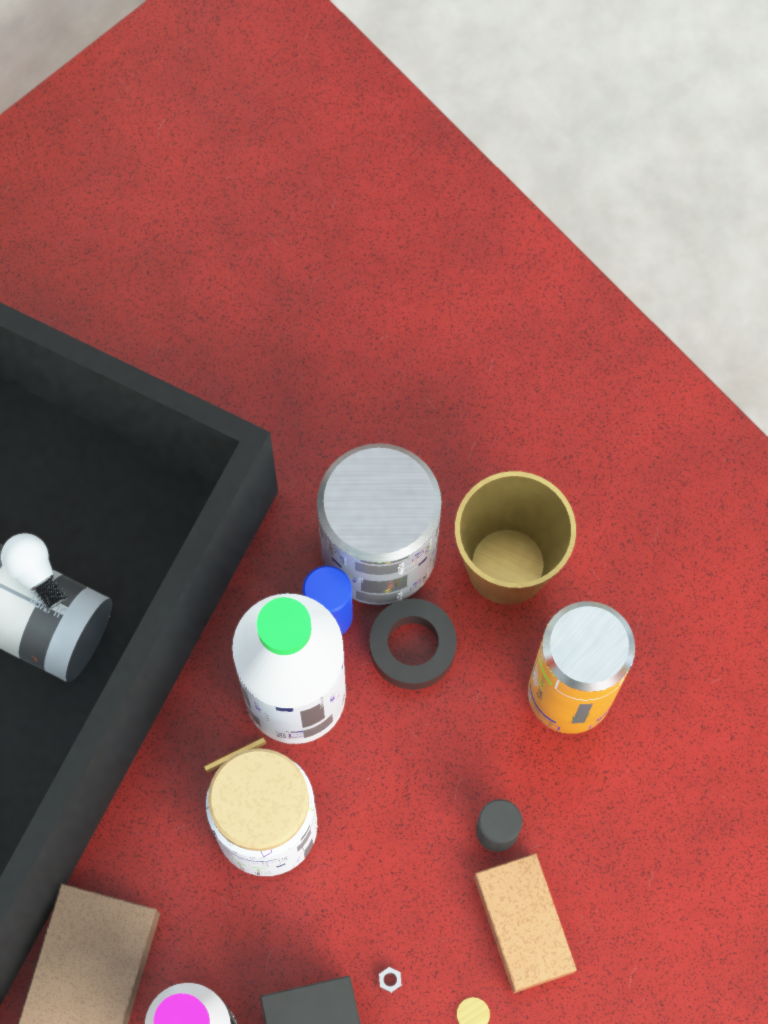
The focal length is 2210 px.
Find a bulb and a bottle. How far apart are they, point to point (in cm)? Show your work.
Bulb: pixel (32, 568), depth ≈ 132.6 cm
Bottle: pixel (290, 667), depth ≈ 123.7 cm
Offset across the image ≈ 16.7 cm
Depth offset = 132.6 − 123.7 = 8.9 cm
Total distance = √(offset across the image² + depth offset²) = √(16.7² + 8.9²) = 18.9 cm
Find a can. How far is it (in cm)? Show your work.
Position in the image: (380, 521)
Opposite edges: (319, 524), (438, 524)
Apparent span = 438 − 319 = 119 px
Real span ≈ 7.1 cm
Depth = focal length × real span ÷ apparent span = 2210 × 7.1 ÷ 119 = 131.9 cm
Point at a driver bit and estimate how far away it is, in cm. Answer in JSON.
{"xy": [218, 761], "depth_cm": 137.5}
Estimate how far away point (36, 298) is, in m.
1.47
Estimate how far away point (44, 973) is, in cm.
131.5
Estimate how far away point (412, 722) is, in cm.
138.7
